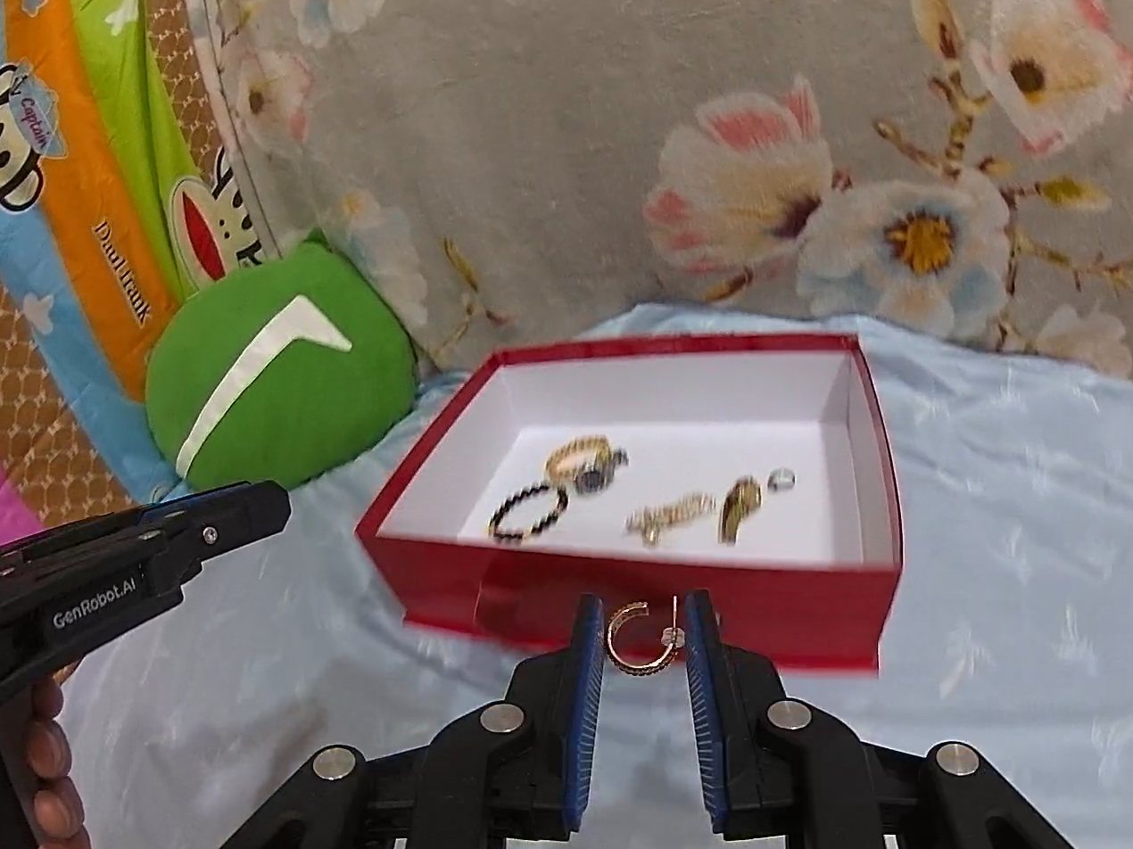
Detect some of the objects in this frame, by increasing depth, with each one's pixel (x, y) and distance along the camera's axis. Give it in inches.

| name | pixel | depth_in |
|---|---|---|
| red box | [810, 580] | 10.0 |
| small gold jewelry | [745, 498] | 16.1 |
| small gold jewelry | [650, 523] | 16.2 |
| small gold jewelry | [588, 465] | 18.0 |
| green pillow | [286, 371] | 20.8 |

